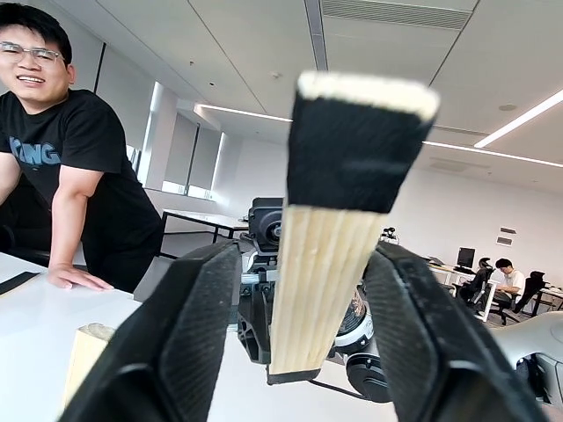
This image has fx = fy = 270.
1. So how far away from us is the spot at pixel x=354, y=362 in this picture?
a) 8.0 inches
b) 11.8 inches
b) 11.8 inches
2. The spot at pixel x=382, y=154 is how far from the camera?
a) 1.4 inches
b) 4.8 inches
c) 8.8 inches
d) 2.6 inches
d) 2.6 inches
3. Looking at this photo, what's the depth of the spot at pixel x=365, y=170?
a) 5.1 inches
b) 2.7 inches
b) 2.7 inches
